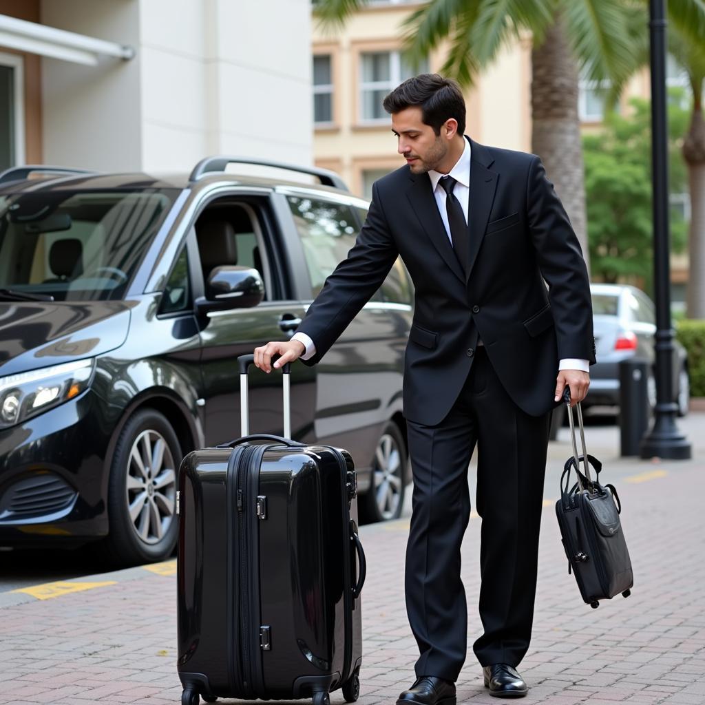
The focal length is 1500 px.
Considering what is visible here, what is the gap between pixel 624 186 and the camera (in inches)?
1639

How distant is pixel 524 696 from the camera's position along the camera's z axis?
15.2 ft

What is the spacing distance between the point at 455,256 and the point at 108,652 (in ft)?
6.30

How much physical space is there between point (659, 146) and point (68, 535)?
27.5ft

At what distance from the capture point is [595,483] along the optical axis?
465 cm

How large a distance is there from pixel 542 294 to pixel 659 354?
907 cm

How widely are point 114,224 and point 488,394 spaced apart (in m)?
3.44

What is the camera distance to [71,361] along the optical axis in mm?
6605

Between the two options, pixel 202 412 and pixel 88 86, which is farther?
pixel 88 86

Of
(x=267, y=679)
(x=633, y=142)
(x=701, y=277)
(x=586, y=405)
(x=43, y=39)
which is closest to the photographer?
(x=267, y=679)

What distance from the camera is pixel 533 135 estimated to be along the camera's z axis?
1695 centimetres

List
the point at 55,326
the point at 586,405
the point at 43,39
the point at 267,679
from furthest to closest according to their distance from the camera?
the point at 586,405
the point at 43,39
the point at 55,326
the point at 267,679

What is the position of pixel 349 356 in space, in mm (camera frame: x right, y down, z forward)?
(-17, 21, 8258)

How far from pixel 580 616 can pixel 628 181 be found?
36.4 meters

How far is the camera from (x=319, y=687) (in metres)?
4.24

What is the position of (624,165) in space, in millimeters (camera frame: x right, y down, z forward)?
(7568, -5195, 41812)

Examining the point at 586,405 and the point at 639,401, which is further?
the point at 586,405

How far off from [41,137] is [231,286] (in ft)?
25.4

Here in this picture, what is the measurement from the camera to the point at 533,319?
4.65 metres

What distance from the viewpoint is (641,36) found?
92.9 feet

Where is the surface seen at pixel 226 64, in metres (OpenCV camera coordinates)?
(-1.28, -2.91, 15.20)

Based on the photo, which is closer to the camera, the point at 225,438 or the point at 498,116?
the point at 225,438

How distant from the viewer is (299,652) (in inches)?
167
